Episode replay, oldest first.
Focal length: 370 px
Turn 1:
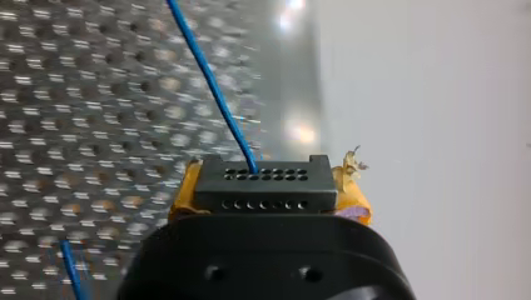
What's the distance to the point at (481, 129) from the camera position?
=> Close to 13.1 in.
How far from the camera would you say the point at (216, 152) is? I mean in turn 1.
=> It's roughly 10.9 in from the lens.
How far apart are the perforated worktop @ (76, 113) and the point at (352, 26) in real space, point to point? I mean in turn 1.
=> I get 8.4 in.
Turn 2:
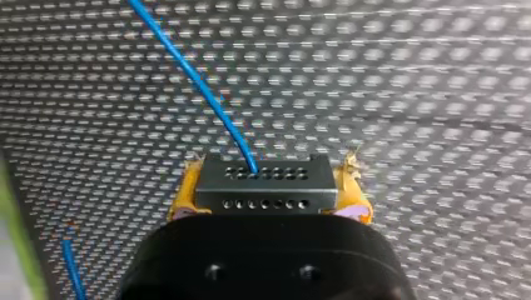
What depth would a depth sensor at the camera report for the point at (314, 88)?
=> The camera is 12.5 in from the point at (314, 88).
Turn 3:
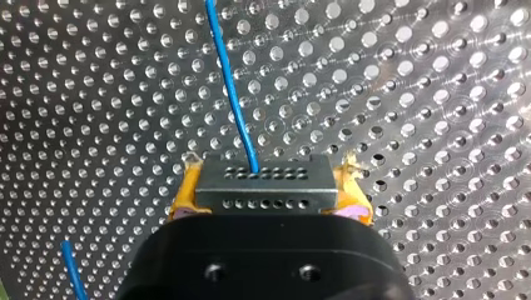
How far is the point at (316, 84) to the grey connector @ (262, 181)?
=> Best guess: 5.9 in.
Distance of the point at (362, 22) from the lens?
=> Roughly 9.1 in from the viewpoint.
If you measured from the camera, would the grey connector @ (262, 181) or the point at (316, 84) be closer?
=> The grey connector @ (262, 181) is closer to the camera.
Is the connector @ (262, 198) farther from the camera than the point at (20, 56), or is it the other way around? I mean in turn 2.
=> The point at (20, 56), it's more distant.
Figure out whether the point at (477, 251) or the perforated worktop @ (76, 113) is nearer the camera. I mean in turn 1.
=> The perforated worktop @ (76, 113).
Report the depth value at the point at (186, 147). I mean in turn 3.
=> Depth: 11.9 in.
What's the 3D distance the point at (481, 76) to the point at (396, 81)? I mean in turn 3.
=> Around 1.9 in.
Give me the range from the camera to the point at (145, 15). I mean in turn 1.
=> I'd estimate 10.1 in.
